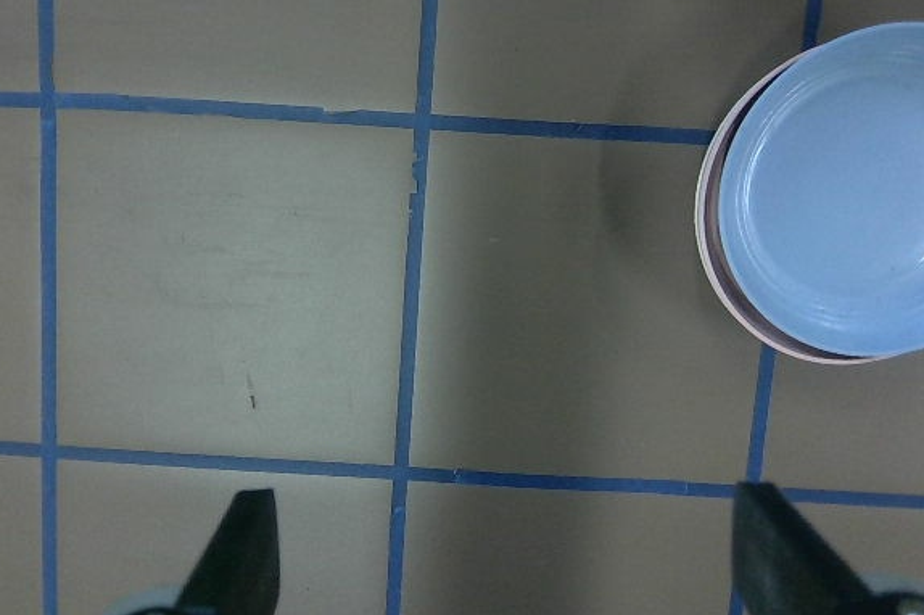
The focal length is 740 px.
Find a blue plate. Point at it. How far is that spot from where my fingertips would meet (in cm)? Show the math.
Where the fingertips would meet: pixel (499, 501), depth: about 16.0 cm
Blue plate: pixel (836, 182), depth: about 47.9 cm
Forward = object depth - fingertip depth = 47.9 - 16.0 = 31.9 cm
Right of the fingertips: about 24.0 cm
Down from the fingertips: about -8.9 cm
Straight-line distance = sqrt(forward^2 + right^2 + down^2) = sqrt(31.9^2 + 24.0^2 + (-8.9)^2) = 40.9 cm
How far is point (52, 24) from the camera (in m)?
0.477
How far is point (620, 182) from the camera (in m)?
0.487
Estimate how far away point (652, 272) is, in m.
0.495
